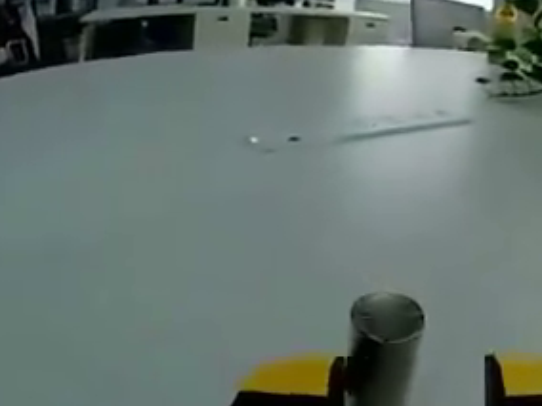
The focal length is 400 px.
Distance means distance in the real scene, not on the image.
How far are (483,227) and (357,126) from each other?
0.210m

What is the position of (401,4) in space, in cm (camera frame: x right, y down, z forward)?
(113.4, -188.8, 333.5)

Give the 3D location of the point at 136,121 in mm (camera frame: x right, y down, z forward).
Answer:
(-156, -86, 431)

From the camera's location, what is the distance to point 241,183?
0.999 feet

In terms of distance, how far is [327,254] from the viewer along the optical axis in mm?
229

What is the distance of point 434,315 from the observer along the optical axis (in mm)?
180

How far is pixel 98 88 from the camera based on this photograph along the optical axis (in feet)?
1.843

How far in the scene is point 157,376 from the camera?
6.14 inches

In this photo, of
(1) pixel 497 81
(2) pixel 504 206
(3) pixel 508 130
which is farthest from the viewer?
(1) pixel 497 81

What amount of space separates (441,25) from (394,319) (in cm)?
167.7

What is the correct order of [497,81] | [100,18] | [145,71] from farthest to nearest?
[100,18] > [497,81] > [145,71]

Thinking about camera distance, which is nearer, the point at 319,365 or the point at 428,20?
the point at 319,365

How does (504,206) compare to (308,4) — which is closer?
(504,206)

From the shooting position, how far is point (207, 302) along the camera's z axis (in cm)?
19.6

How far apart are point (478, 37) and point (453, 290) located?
148.7 cm

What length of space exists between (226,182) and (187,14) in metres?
2.819

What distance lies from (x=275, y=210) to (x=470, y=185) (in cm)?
16.4

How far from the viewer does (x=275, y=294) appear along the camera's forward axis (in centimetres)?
20.1

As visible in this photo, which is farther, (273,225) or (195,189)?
(195,189)

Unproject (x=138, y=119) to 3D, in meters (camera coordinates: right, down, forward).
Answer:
(-0.155, -0.089, 0.435)

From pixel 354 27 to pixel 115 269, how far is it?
3.130m

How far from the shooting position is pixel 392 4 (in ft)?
11.317

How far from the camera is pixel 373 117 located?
453 millimetres
